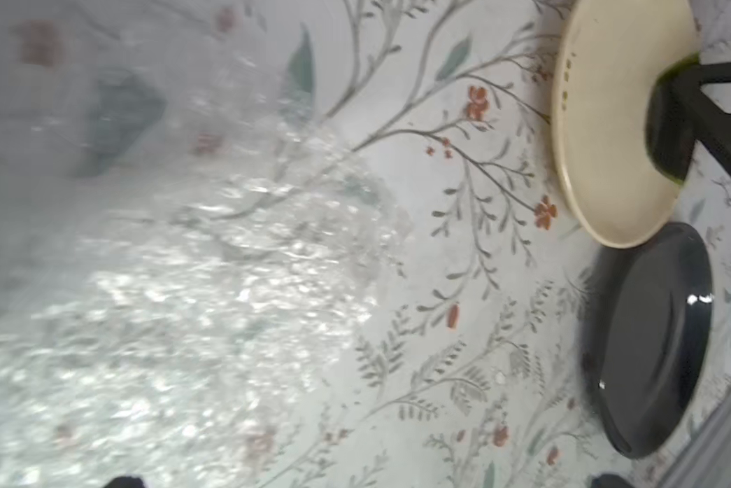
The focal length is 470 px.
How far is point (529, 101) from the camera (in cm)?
24.6
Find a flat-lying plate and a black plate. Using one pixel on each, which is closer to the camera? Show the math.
Flat-lying plate: pixel (628, 37), depth ≈ 28.2 cm
Black plate: pixel (646, 337), depth ≈ 33.4 cm
Comparison: 28.2 < 33.4
Closer: flat-lying plate
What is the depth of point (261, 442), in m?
0.178
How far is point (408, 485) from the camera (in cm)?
23.4
